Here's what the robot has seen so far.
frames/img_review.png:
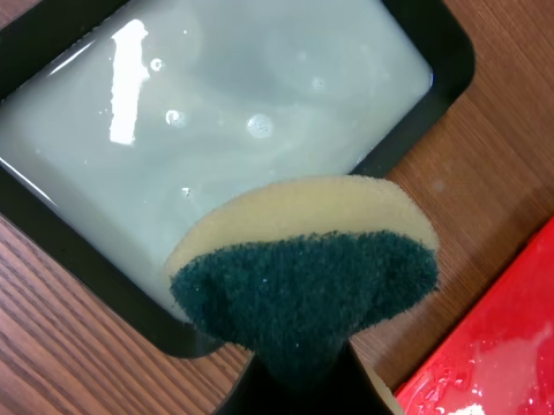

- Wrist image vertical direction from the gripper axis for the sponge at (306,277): up
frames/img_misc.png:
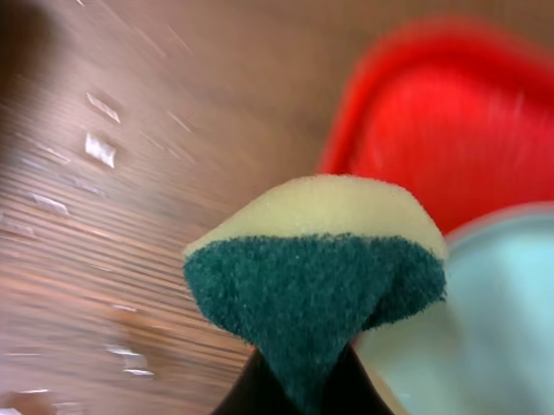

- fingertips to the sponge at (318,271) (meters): 0.038
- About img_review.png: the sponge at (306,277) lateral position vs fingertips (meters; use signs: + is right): 0.001
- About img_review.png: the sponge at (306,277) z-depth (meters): 0.066
